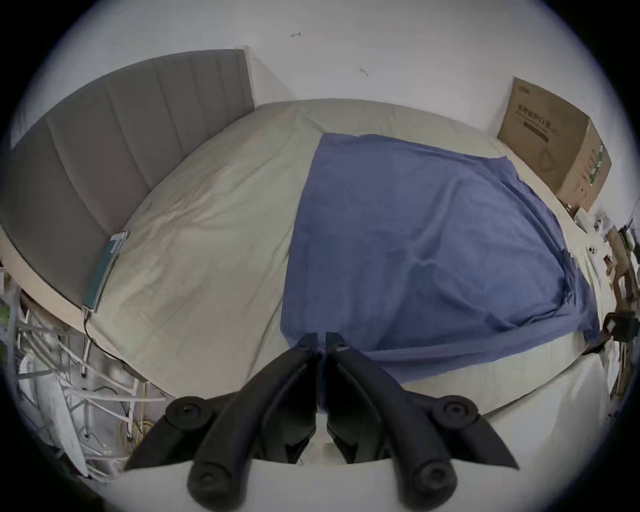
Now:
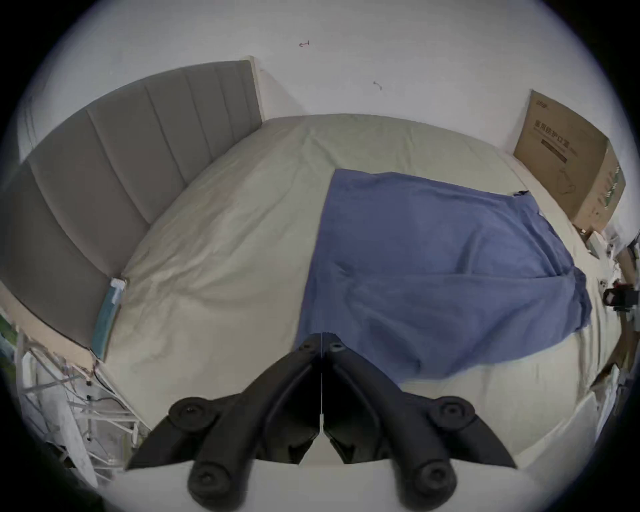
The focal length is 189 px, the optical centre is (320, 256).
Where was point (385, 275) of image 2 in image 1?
[368, 199]
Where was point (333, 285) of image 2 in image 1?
[322, 205]
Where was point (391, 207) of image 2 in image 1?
[372, 157]
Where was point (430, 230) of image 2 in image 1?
[408, 173]
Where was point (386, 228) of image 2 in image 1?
[368, 170]
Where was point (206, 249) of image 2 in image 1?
[207, 193]
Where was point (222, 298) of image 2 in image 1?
[221, 224]
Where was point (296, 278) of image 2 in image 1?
[289, 203]
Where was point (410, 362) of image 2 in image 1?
[398, 260]
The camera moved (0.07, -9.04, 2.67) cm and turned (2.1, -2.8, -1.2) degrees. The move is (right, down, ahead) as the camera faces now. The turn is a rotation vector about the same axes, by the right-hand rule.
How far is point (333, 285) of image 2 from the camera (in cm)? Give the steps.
In image 1: (322, 205)
Lens distortion: small
With the camera's turn undone = (322, 205) rotated by (-2.1, 2.8, 1.2) degrees = (332, 212)
Parallax in y = 212 - 285 = -73 px
Pixels from centre = 212 - 256 = -44 px
Depth = (focal length × move down - pixels from centre × move ahead) / parallax = (189 × (-9.04) - (-44) × 2.67) / (-73) = (-1708.56 - (-117.48)) / (-73) = -1591.08 / (-73) = 21.8 cm
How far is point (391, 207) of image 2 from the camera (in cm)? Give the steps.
In image 1: (372, 157)
Lens distortion: too large to triangulate
Depth ≈ 28.9 cm
